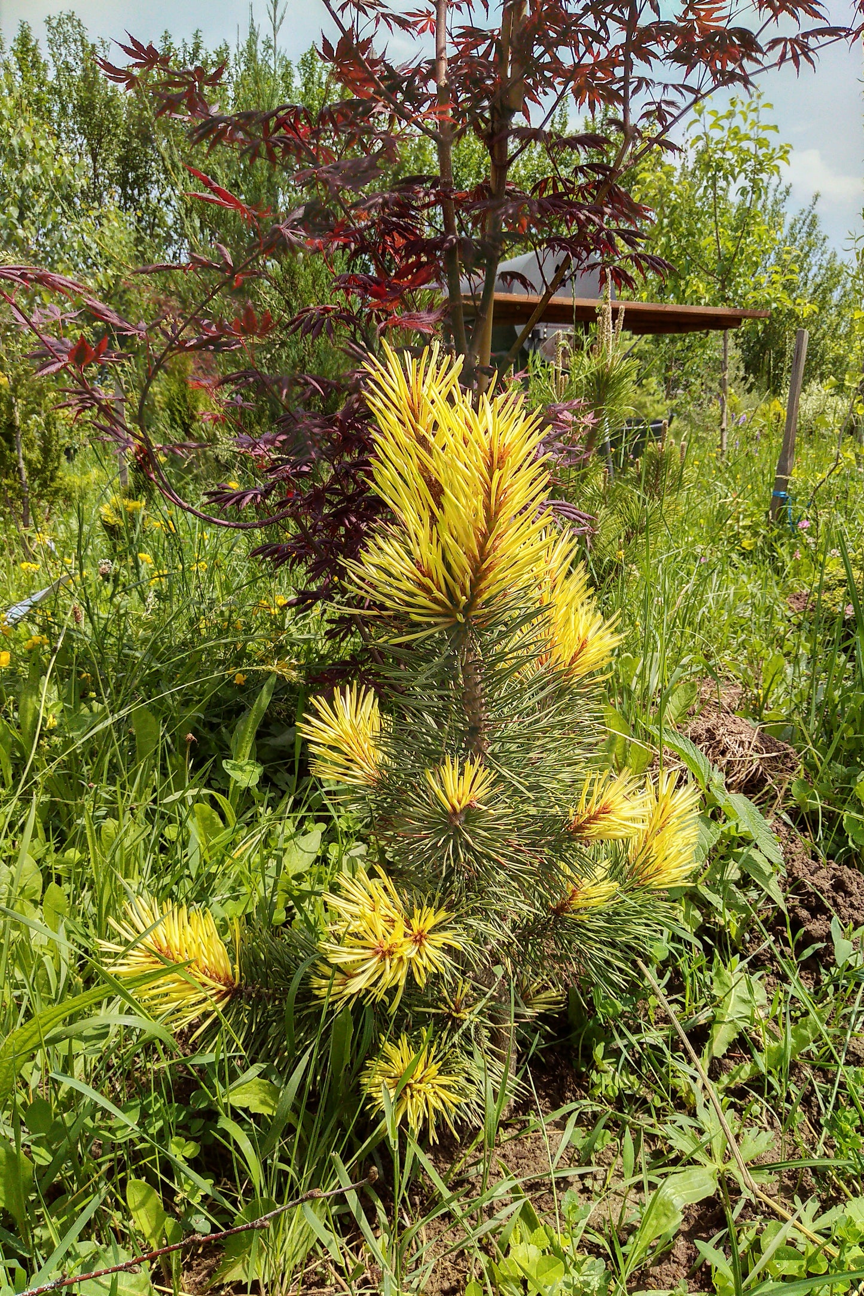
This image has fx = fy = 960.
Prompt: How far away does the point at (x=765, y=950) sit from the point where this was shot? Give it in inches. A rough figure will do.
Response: 42 in

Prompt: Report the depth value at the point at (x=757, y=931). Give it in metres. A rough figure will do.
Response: 1.09 m

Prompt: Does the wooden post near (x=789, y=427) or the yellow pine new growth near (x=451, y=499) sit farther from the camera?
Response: the wooden post

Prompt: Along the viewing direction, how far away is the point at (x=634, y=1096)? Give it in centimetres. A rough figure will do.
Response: 91 cm

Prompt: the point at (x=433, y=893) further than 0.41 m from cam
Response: yes

